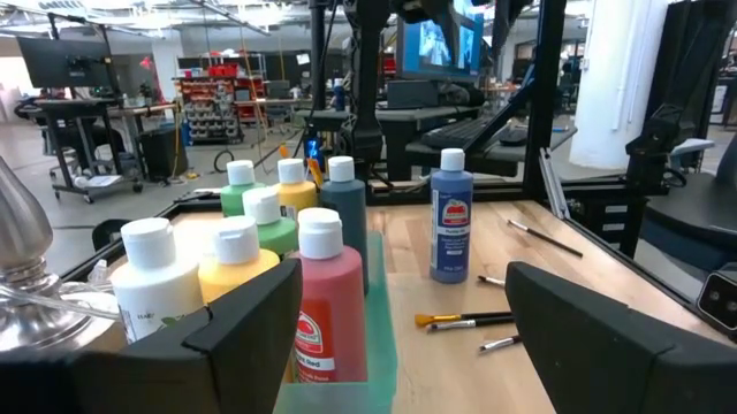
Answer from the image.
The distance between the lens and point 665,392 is 5.6 cm.
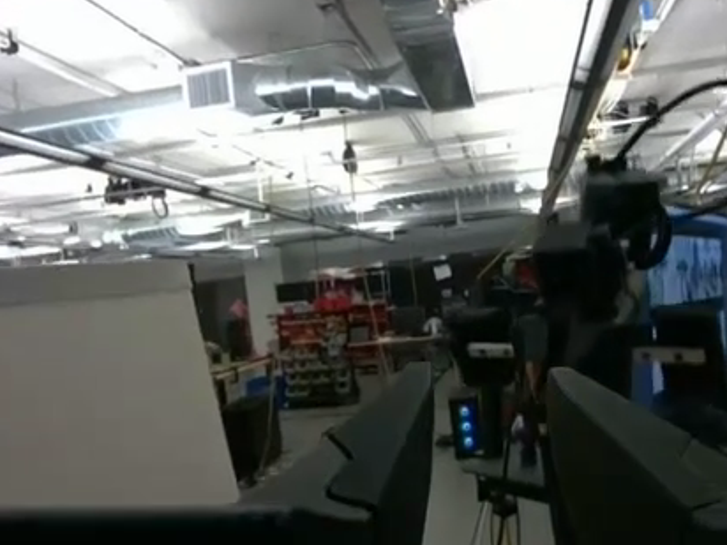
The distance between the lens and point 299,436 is 531.6 cm.
